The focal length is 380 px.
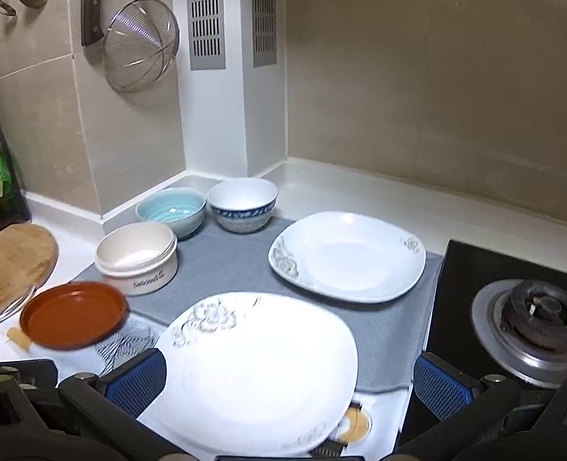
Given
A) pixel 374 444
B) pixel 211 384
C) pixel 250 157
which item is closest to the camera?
pixel 374 444

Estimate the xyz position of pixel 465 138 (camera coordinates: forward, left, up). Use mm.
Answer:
(595, -314, 165)

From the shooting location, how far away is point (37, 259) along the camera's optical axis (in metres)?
0.546

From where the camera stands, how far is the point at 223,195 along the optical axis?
2.131 ft

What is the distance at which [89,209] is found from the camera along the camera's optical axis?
59.6 centimetres

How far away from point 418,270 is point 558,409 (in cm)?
42.8

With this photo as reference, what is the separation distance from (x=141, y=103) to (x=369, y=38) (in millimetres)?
410

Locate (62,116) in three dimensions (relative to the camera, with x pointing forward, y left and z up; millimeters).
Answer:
(521, 356, 190)

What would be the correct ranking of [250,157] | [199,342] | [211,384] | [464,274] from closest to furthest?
[211,384], [199,342], [464,274], [250,157]

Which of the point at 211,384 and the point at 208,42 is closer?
the point at 211,384

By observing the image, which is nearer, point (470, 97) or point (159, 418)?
point (159, 418)

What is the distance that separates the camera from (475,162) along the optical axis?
0.603 meters

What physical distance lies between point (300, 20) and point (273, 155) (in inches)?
10.88

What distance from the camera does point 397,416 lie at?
0.308 metres

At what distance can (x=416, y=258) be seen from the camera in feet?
1.653

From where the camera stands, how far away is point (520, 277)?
1.622 feet

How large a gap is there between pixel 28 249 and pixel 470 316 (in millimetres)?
719

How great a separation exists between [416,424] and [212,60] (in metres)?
0.613

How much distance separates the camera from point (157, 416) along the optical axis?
0.305 metres

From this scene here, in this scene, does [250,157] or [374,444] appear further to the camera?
[250,157]

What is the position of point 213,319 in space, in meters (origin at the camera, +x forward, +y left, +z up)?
(0.421, 0.080, -0.101)

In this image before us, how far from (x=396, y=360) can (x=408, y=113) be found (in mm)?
445

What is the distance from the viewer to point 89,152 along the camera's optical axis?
0.534 metres
